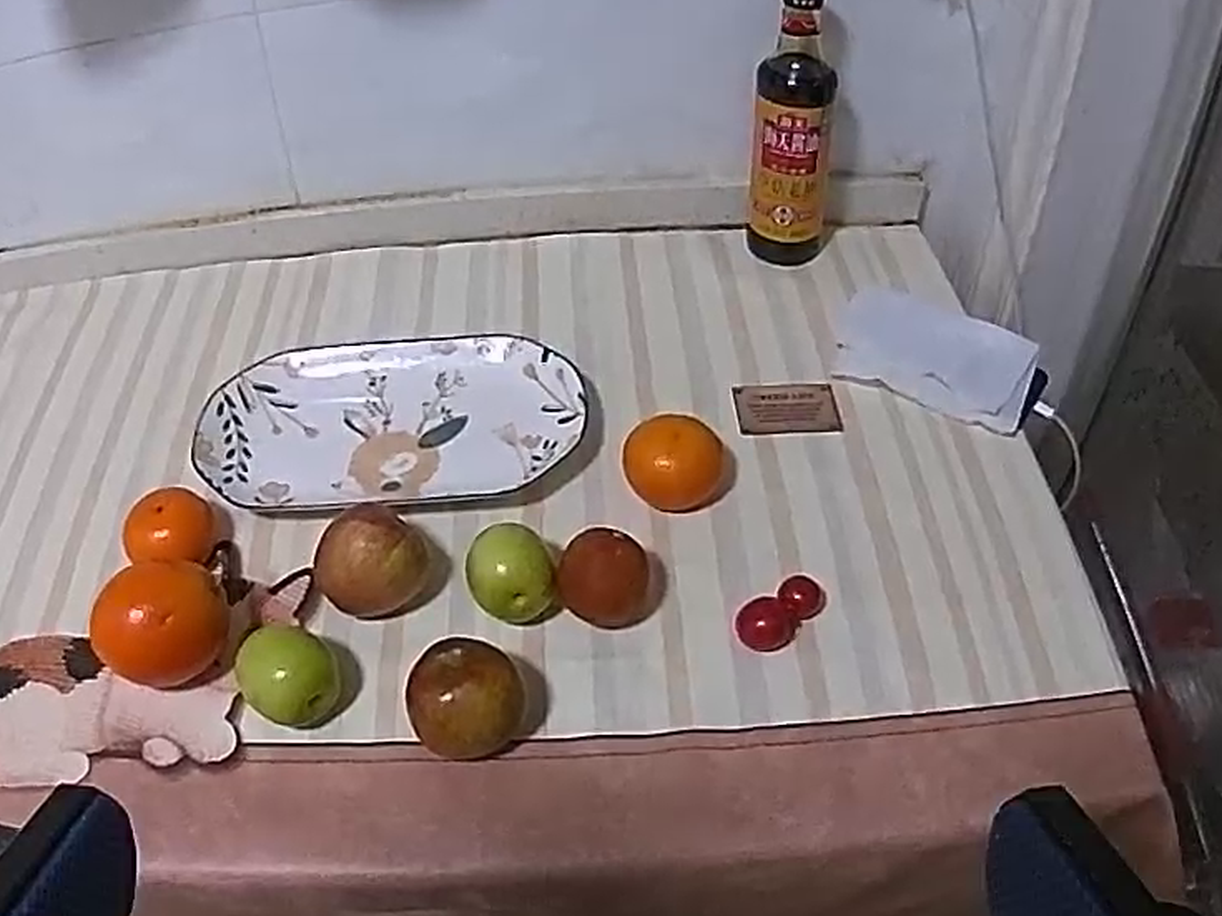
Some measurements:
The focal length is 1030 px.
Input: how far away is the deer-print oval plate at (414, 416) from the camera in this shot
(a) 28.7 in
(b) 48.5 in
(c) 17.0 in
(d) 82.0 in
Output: a
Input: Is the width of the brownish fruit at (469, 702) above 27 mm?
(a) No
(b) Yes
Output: b
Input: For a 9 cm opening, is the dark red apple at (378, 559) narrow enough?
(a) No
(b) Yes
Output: b
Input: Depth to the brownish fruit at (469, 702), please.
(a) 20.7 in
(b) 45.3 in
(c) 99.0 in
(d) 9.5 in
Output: a
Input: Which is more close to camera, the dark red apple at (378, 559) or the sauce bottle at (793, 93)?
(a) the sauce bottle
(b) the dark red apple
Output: b
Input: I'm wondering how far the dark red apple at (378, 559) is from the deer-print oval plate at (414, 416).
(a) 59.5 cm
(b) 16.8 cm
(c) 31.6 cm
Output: b
